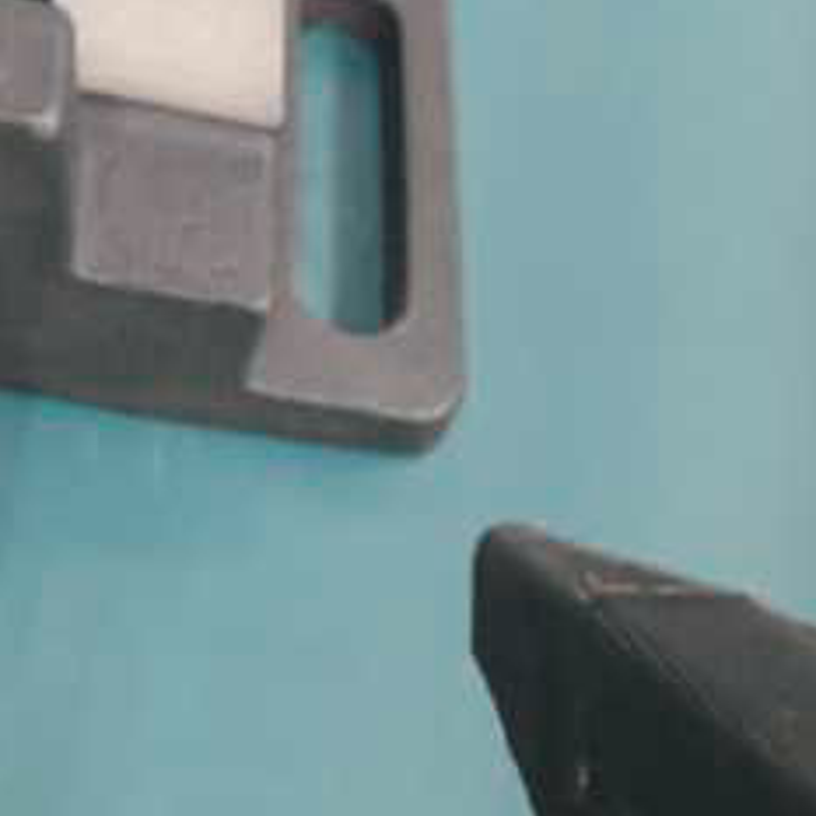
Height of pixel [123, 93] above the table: 2.9 centimetres
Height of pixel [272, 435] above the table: 0.0 centimetres
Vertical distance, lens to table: 24.6 centimetres
